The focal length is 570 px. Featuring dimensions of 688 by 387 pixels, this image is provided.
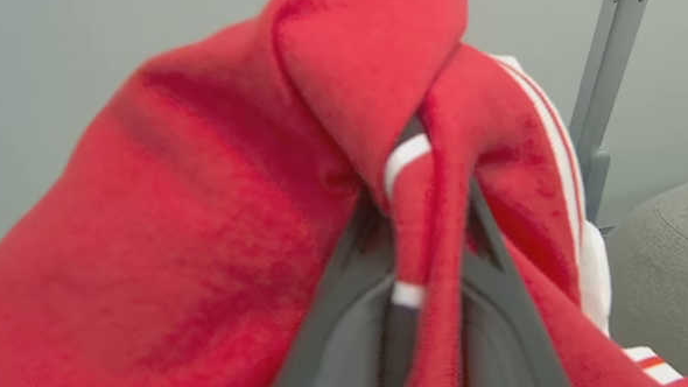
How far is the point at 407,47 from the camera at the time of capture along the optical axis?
9.3 centimetres

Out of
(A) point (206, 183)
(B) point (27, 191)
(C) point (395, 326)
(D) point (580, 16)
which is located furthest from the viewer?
(D) point (580, 16)

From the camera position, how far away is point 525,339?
0.231 feet

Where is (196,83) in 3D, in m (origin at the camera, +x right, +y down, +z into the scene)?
(-0.025, -0.019, 0.100)

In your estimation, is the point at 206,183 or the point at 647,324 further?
the point at 647,324

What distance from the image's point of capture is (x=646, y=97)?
0.813m

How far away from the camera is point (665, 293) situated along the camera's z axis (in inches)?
18.92

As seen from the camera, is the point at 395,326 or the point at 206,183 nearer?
the point at 395,326

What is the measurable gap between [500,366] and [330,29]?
0.058 meters

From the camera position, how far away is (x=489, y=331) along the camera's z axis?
0.073 metres

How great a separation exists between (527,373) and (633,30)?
2.627 ft

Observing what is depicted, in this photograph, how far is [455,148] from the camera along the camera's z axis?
0.085 m

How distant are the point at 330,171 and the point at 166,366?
0.040m

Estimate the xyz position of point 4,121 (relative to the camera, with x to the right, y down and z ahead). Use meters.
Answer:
(-0.286, -0.062, 0.508)

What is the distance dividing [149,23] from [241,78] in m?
0.456

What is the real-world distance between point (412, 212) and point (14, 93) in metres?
0.512

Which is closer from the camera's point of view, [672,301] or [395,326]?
[395,326]

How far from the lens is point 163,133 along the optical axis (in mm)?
102

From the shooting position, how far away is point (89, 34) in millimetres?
494

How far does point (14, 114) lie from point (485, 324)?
532 mm

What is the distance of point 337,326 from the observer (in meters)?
0.075

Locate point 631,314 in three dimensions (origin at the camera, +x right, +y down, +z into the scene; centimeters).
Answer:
(26.7, 11.2, 51.0)

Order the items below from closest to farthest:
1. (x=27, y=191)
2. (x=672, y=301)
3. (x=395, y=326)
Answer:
(x=395, y=326), (x=672, y=301), (x=27, y=191)
